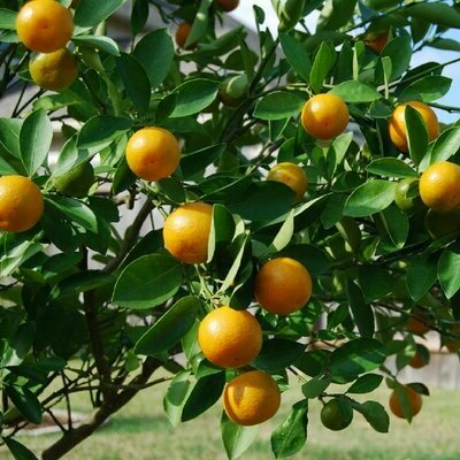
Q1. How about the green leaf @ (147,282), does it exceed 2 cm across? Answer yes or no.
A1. Yes

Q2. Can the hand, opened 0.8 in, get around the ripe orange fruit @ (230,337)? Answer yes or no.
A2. No

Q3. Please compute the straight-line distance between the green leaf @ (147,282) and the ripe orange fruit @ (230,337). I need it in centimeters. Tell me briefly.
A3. The 3D distance between the green leaf @ (147,282) and the ripe orange fruit @ (230,337) comes to 8 cm.

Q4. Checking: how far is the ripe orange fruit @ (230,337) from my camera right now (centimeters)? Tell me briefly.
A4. The camera is separated from the ripe orange fruit @ (230,337) by 86 cm.

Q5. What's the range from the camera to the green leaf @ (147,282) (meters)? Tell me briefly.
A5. The depth of the green leaf @ (147,282) is 0.91 m.

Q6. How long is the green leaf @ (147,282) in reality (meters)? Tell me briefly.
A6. The overall length of the green leaf @ (147,282) works out to 0.05 m.

